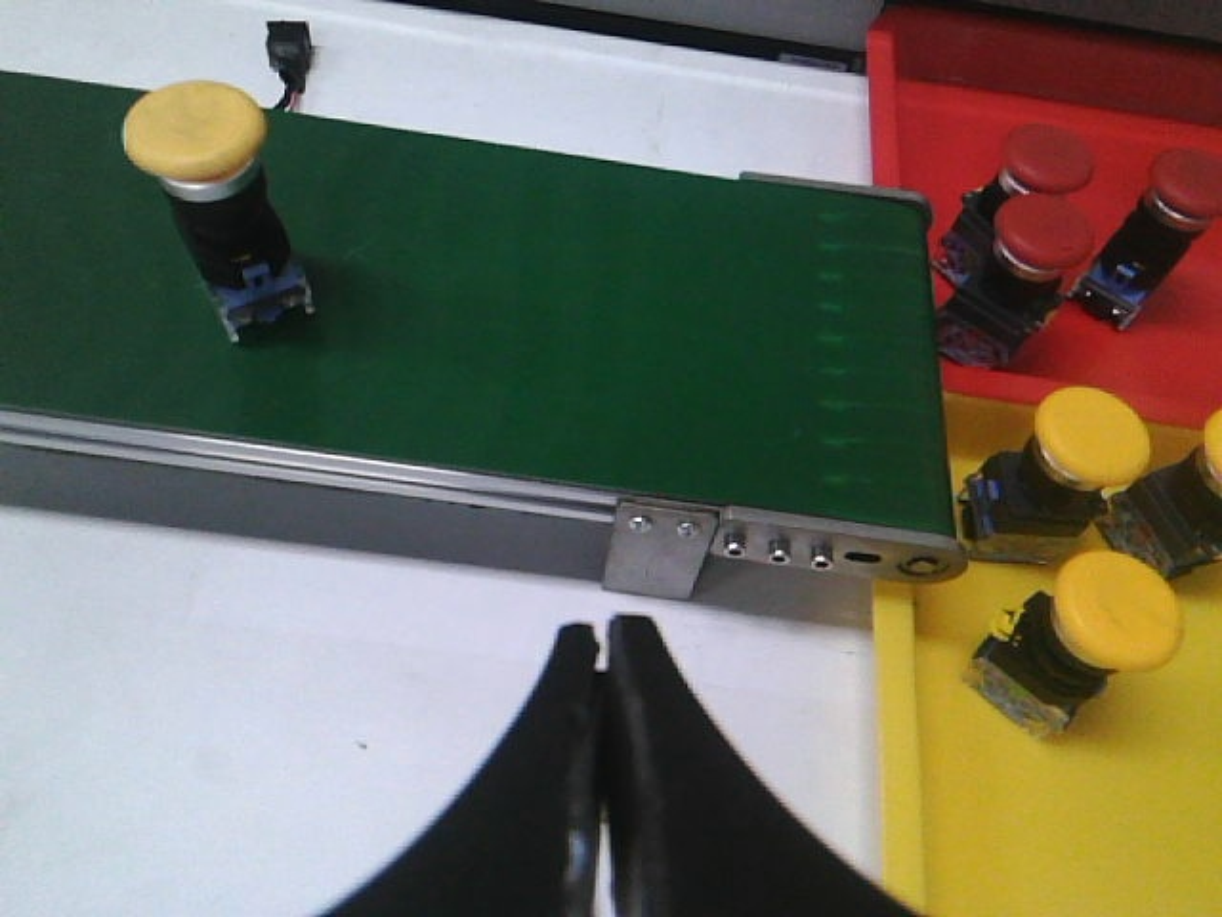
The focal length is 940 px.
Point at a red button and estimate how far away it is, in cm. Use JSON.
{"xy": [1045, 157], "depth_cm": 38.4}
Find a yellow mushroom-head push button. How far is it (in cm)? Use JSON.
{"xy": [197, 132], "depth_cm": 25.8}
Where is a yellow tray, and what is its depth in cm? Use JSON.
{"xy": [1096, 820], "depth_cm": 32.1}
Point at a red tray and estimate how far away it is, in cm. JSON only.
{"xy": [957, 77], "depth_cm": 52.3}
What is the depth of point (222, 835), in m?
0.301
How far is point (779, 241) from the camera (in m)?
0.359
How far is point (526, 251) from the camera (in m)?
0.346
